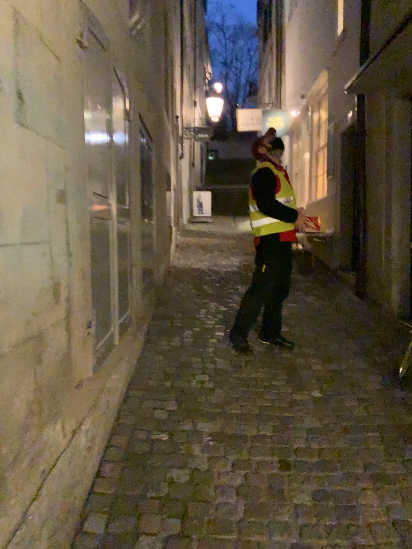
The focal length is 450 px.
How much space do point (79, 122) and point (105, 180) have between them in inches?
19.9

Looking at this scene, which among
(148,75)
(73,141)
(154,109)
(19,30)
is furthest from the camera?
(154,109)

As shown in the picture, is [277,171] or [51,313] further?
[277,171]

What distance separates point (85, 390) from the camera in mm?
1892

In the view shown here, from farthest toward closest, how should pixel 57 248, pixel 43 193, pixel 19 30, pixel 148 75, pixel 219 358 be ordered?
pixel 148 75
pixel 219 358
pixel 57 248
pixel 43 193
pixel 19 30

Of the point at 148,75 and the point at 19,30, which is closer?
the point at 19,30

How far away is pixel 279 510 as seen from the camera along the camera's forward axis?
1817 millimetres

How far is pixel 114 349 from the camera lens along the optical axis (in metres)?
2.48

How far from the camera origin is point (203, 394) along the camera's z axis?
2803mm

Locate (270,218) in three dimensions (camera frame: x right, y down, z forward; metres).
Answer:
(0.50, -0.38, 3.45)

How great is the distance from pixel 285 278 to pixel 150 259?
138cm

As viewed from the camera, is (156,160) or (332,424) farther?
(156,160)

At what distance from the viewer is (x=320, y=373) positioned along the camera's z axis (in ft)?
10.4

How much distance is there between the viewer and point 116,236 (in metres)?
2.48

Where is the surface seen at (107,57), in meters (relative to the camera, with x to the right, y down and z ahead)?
(-0.49, -1.05, 2.26)

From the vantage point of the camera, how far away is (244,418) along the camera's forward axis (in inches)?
99.8

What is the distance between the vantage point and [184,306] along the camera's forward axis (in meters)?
4.70

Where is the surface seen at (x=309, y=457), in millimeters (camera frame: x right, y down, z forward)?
(499, 905, 2186)

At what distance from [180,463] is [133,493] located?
0.29 metres

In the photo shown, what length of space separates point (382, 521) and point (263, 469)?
20.6 inches

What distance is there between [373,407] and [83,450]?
1699mm

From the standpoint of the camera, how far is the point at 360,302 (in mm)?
4895

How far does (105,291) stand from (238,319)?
154 cm
